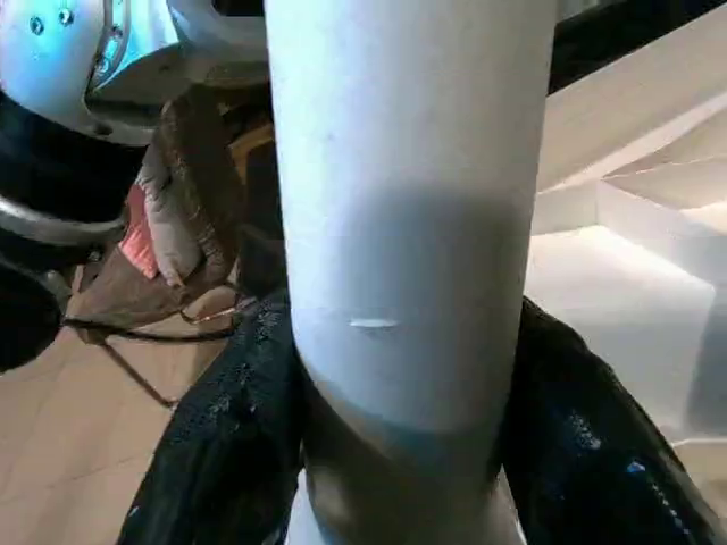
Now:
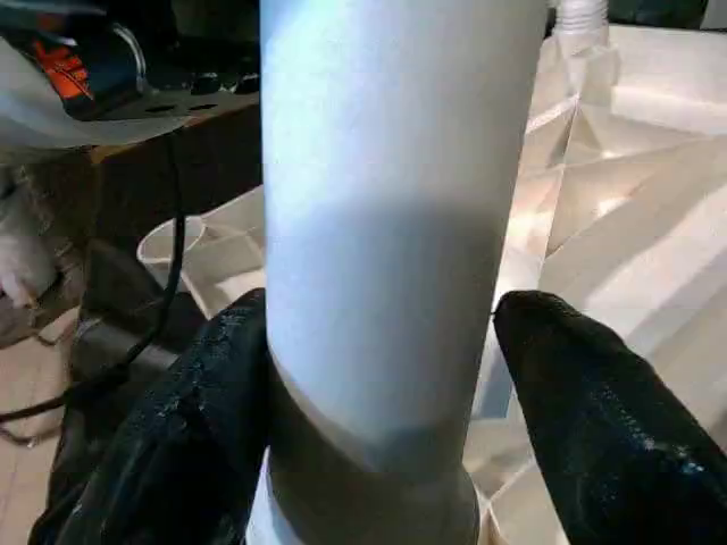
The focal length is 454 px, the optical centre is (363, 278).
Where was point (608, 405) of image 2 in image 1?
on the gripper
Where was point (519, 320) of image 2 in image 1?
on the gripper
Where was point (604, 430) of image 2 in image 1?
on the gripper
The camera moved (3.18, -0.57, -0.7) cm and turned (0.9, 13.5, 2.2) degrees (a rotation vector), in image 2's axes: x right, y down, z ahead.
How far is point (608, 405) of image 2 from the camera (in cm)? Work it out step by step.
In image 1: it moves with the camera, so can't triangulate
Depth by eye ≈ 6.6 cm
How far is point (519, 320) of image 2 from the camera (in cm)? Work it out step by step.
In image 1: it moves with the camera, so can't triangulate
Depth by eye ≈ 9.3 cm
